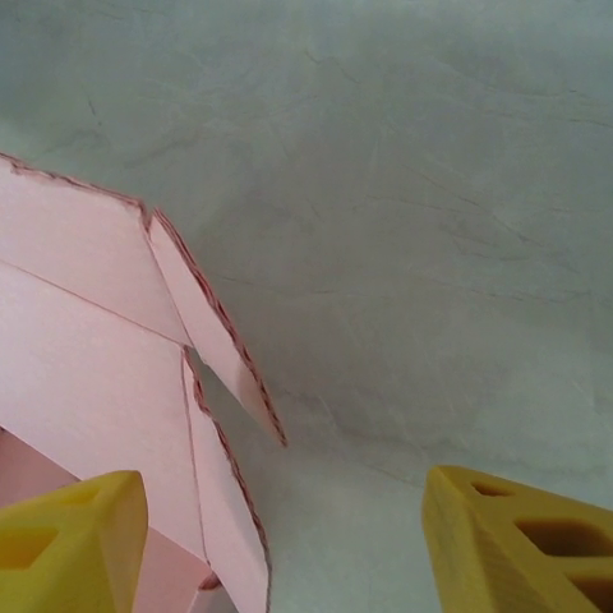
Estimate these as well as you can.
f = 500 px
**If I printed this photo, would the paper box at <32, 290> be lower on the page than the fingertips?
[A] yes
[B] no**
B

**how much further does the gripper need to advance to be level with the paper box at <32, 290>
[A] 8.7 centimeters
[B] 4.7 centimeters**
B

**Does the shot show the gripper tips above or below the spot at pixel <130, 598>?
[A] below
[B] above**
B

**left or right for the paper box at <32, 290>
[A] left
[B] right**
A

